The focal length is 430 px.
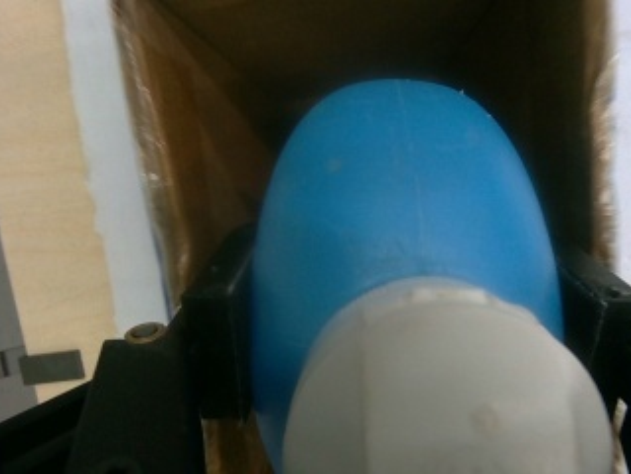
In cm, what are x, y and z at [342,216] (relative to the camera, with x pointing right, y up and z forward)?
(0.5, 0.4, 7.5)

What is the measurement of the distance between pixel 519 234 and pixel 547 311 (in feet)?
0.049

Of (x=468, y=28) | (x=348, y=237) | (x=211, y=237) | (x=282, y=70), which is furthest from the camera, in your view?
(x=282, y=70)

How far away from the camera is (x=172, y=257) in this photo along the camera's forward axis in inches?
3.95

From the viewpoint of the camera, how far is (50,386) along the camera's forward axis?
0.321 m

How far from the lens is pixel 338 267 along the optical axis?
0.236 feet

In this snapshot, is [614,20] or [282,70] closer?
[282,70]

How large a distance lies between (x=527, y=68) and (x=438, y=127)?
0.047 m

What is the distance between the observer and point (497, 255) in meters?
0.071

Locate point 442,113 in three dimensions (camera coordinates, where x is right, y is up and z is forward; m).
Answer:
(0.026, 0.025, 0.084)

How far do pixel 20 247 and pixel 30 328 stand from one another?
58 millimetres

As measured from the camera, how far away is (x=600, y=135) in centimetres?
8.3

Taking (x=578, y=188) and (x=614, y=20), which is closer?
(x=578, y=188)

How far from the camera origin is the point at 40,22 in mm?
290

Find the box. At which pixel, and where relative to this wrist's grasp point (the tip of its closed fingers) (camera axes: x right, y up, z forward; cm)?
(186, 198), offset (-5.1, 1.7, -0.3)

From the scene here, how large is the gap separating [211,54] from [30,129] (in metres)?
0.231

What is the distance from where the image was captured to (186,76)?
0.115 m

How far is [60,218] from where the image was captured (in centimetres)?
30.4

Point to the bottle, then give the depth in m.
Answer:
(405,237), 0.071 m
